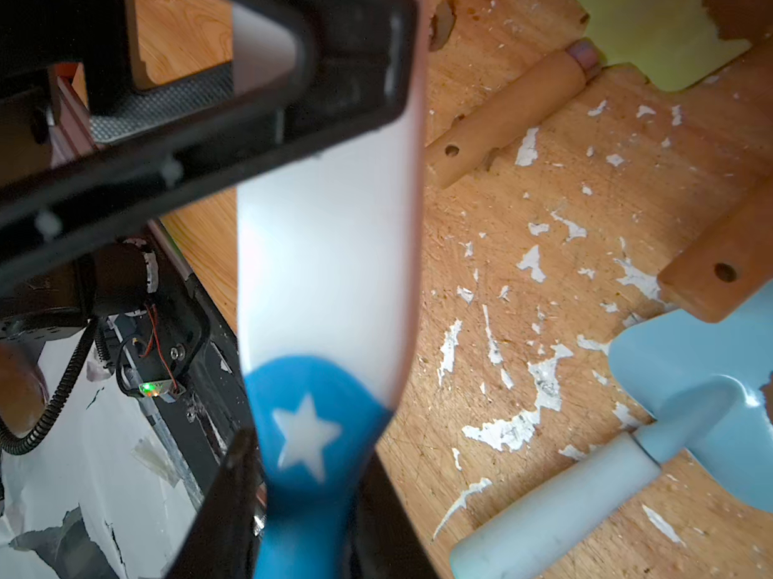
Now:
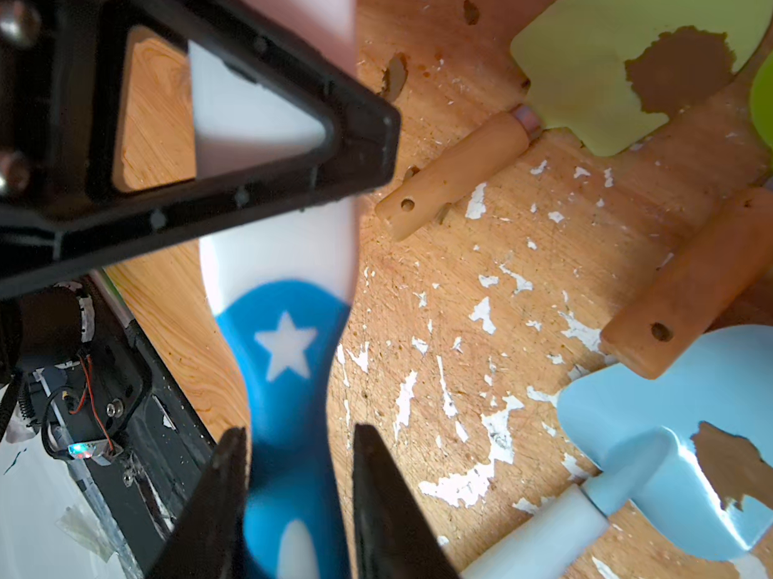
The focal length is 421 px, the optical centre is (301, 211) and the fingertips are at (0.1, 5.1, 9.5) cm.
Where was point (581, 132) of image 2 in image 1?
[646, 67]
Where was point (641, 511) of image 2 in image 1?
[699, 462]
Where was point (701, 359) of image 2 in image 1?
out of view
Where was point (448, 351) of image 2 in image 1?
[494, 300]
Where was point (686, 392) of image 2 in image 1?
[756, 339]
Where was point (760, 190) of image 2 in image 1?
out of view
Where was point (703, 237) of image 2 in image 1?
out of view
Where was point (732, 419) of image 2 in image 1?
out of view
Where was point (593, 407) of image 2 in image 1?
[648, 356]
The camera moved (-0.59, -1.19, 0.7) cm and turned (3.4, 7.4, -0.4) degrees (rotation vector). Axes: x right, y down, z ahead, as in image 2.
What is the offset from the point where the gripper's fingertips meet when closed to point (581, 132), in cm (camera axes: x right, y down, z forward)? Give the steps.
Same point in image 1: (646, 67)
Lens distortion: small, but non-square pixels can throw off triangulation
Depth ≈ 20.4 cm
Right of the camera ≈ 13.6 cm
Down from the camera ≈ -3.5 cm
Offset = (right, down, depth) - fingertips = (13.6, -3.5, 20.4) - (0.1, 5.1, 9.5) = (13.5, -8.6, 10.9) cm
Between the fingers? no
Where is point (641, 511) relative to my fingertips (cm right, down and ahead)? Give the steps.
Same point in image 1: (699, 462)
Lens distortion: small
With the camera's turn undone = (699, 462) rotated by (-3.4, -7.4, 0.4) degrees = (617, 471)
Shift in y = 471 - 511 = -40 px
Pixels from centre = 471 - 211 = 260 px
Depth = (focal length · move down - pixels from centre · move ahead) / shift = (421 · (-1.19) - 260 · 0.7) / (-40) = (-500.99 - 182) / (-40) = -682.99 / (-40) = 17.1 cm
Right of the camera ≈ 13.9 cm
Down from the camera ≈ 11.4 cm
Offset = (right, down, depth) - fingertips = (13.9, 11.4, 17.1) - (0.1, 5.1, 9.5) = (13.8, 6.3, 7.6) cm
Between the fingers? no
